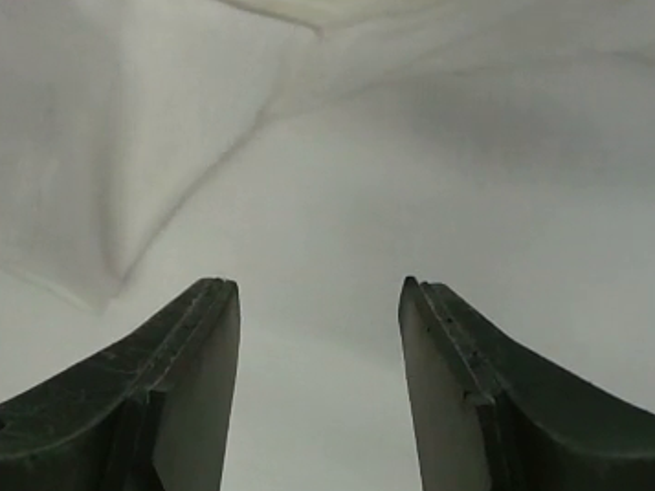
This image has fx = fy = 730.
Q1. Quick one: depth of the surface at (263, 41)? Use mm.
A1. Approximately 203mm.

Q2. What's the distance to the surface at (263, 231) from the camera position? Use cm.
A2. Looks like 23.1cm.

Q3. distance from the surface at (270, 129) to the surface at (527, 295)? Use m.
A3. 0.097m or so.

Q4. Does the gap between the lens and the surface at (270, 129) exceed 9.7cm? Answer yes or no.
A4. yes

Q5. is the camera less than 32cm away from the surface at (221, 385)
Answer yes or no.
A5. yes

